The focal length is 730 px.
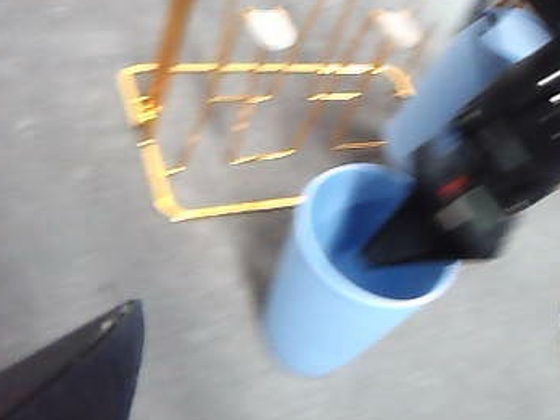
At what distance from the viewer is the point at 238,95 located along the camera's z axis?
53.2 cm

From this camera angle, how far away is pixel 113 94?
496mm

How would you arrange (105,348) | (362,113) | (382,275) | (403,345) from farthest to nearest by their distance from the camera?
(362,113), (403,345), (382,275), (105,348)

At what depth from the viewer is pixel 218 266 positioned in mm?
443

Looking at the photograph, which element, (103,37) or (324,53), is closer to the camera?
(103,37)

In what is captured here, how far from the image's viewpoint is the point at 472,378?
451 mm

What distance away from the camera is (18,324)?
38.8 cm

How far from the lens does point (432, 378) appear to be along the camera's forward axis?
44.2 centimetres

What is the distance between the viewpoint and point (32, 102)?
0.47 m

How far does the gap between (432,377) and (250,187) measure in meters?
0.17

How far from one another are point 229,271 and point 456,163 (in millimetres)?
166

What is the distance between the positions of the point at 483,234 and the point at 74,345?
0.24 metres

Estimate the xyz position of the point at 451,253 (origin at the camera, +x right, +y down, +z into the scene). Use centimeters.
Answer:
(8.2, 2.1, 34.7)

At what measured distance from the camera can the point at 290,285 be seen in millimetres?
361

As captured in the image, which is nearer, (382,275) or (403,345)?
(382,275)

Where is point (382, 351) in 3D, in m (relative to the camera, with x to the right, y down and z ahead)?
(0.062, 0.086, 0.442)

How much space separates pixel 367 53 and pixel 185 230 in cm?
24.7
